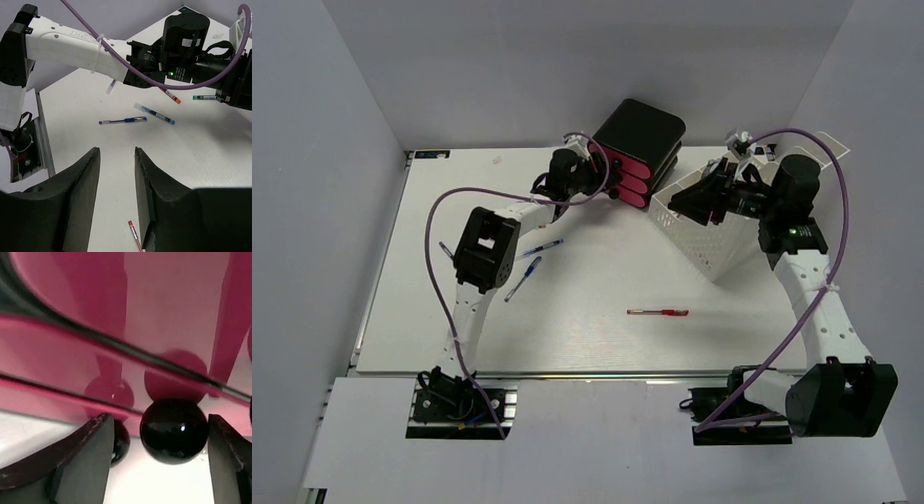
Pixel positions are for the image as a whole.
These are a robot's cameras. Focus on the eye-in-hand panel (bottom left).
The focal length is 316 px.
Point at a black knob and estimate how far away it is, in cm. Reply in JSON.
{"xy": [174, 430], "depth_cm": 13.1}
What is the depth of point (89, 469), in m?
0.11
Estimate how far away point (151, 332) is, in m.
0.08
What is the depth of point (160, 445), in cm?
13.2
